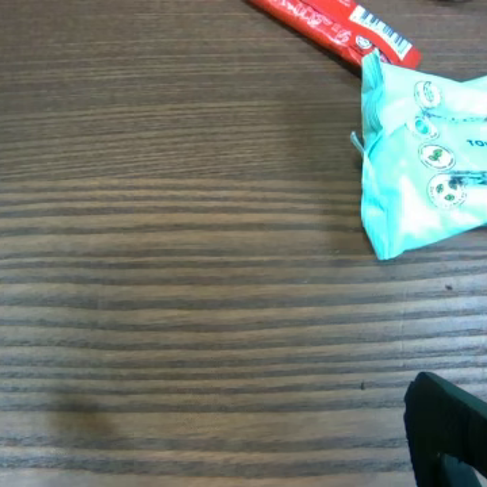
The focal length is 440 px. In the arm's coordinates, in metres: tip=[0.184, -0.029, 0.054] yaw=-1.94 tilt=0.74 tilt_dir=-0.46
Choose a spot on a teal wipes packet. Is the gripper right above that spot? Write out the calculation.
Teal wipes packet: pixel (484, 149)
Where the gripper would land: (158, 388)
Error right in the picture ≈ 0.126 m
Error up in the picture ≈ 0.092 m
Picture right, in the arm's axes = (cos(yaw), sin(yaw)) = (cos(-1.94), sin(-1.94)) = (-0.361, -0.933)
Picture up, in the arm's axes = (-sin(yaw), cos(yaw)) = (0.933, -0.361)
Move = error right * picture right + error up * picture up = 0.126 * (-0.361, -0.933) + 0.092 * (0.933, -0.361) = (0.040, -0.151) m
Target = tip + move = (0.184, -0.029) + (0.040, -0.151) = (0.224, -0.180) m
Distance to move = sqrt(0.040^2 + (-0.151)^2) = 0.156 m
Lined up (within 0.02 m)? 0.156 >= 0.02, so no
